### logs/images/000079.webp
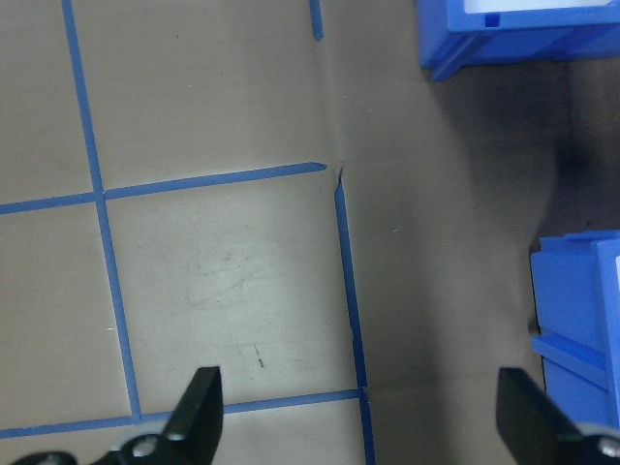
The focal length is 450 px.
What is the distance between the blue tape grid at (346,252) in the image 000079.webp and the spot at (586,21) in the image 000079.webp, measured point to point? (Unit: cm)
27.0
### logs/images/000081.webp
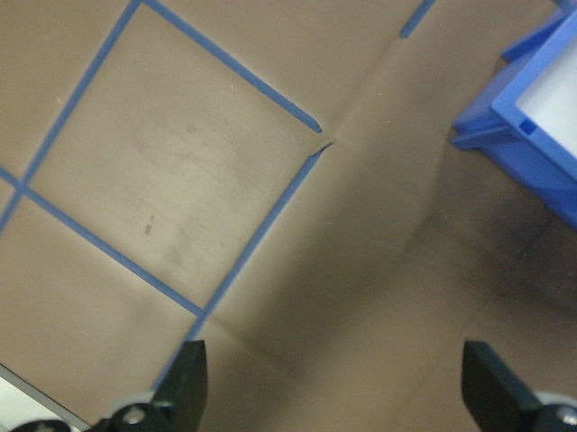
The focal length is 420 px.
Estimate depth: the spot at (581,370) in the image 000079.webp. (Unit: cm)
36.1
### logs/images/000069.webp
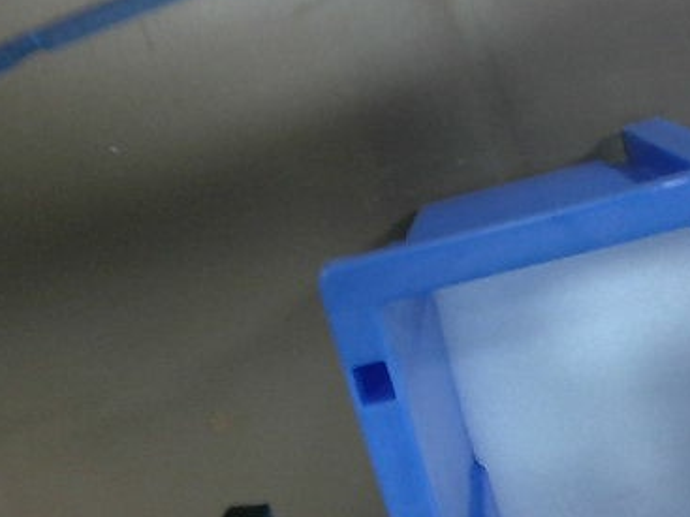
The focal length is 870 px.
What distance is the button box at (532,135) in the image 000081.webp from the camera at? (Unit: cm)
28.5
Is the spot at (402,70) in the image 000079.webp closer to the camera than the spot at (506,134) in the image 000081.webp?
no
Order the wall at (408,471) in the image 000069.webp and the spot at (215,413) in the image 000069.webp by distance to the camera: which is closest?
wall at (408,471) in the image 000069.webp
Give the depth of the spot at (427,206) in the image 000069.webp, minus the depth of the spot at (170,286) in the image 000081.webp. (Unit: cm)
-12.0
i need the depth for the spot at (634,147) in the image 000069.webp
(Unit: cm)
30.8
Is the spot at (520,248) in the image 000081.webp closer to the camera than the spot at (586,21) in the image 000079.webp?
no
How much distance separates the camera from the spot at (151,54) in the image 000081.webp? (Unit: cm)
43.4
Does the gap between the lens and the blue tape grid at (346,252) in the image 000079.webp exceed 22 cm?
yes
